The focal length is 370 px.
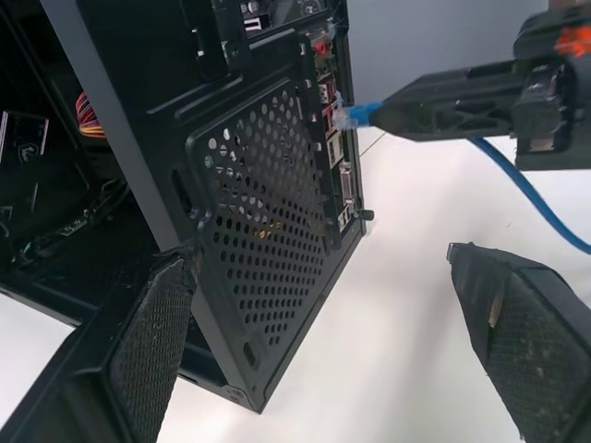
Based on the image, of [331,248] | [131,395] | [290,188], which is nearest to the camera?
[131,395]

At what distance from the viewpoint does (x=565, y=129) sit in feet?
0.43

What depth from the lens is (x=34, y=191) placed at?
40.1 centimetres

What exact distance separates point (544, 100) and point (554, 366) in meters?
0.10

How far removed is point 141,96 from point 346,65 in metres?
0.18

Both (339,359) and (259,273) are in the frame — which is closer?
(259,273)

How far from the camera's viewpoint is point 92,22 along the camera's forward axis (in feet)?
0.34

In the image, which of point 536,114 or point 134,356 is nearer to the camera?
point 134,356

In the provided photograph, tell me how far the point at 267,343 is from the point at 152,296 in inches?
5.93

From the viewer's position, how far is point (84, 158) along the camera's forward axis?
0.44 m

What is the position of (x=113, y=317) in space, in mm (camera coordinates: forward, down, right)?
(65, 16, -33)

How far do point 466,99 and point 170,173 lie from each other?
12.5 centimetres

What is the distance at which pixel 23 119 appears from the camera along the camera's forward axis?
15.07 inches

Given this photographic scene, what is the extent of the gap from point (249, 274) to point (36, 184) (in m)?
0.35

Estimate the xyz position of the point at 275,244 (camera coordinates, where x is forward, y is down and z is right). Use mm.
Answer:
(207, 11, -12)

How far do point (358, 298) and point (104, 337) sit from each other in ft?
0.76

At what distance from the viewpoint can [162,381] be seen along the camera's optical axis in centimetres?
7.5

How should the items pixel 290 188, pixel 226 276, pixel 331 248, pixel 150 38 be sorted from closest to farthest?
pixel 150 38 → pixel 226 276 → pixel 290 188 → pixel 331 248

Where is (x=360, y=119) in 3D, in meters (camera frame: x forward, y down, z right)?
(0.213, -0.062, 0.037)

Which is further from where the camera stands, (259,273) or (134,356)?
(259,273)

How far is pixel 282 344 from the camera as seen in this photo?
0.23m

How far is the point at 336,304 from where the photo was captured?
27.5 centimetres

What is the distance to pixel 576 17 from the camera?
0.410ft
